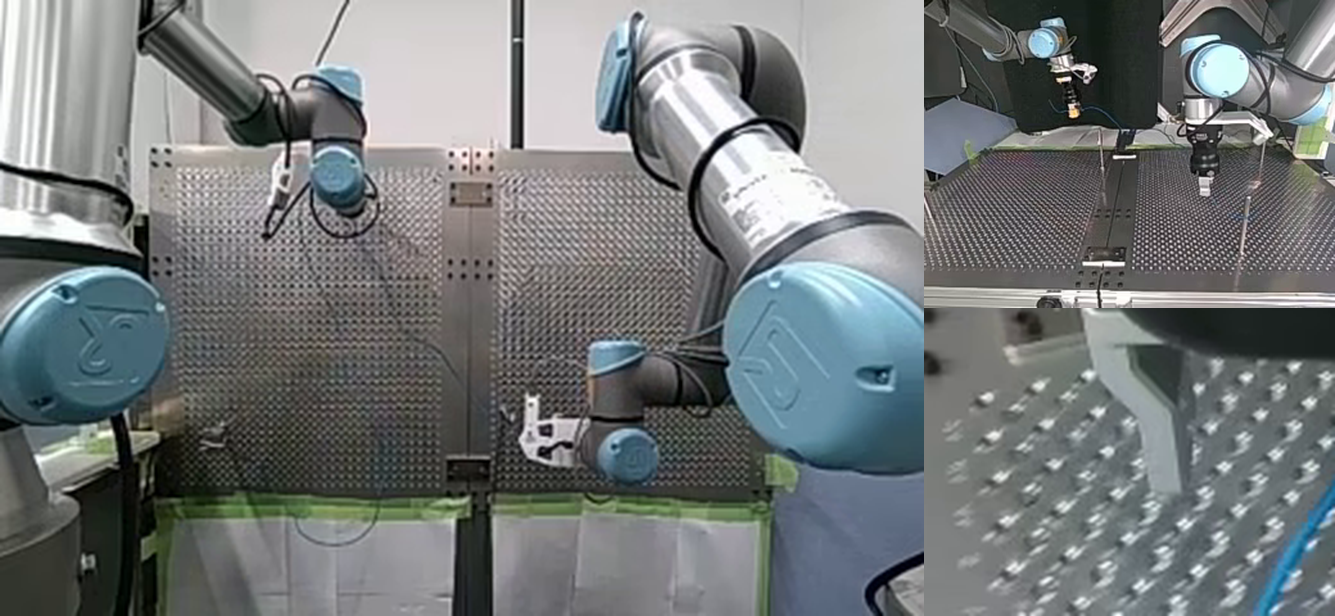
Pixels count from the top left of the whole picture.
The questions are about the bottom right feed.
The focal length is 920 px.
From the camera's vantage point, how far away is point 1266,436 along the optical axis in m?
0.346

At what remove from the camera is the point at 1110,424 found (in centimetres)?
36.0

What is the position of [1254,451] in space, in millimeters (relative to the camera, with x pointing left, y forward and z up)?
(-47, 342, 4)

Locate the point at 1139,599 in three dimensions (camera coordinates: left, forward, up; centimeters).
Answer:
(-0.4, 31.5, -4.6)

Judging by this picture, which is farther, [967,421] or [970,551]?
[967,421]

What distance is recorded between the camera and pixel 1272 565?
0.314m

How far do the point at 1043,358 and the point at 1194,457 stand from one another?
0.082 m

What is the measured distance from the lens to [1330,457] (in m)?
0.336

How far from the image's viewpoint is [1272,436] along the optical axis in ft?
1.133

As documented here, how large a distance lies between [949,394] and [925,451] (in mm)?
28

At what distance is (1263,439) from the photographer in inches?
13.56

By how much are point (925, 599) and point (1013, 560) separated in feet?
0.101

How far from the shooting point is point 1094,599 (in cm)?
31.7

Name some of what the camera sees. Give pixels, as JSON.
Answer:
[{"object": "blue cable", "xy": [1297, 538]}]

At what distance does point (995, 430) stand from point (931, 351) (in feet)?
0.169

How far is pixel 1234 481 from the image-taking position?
33.6cm
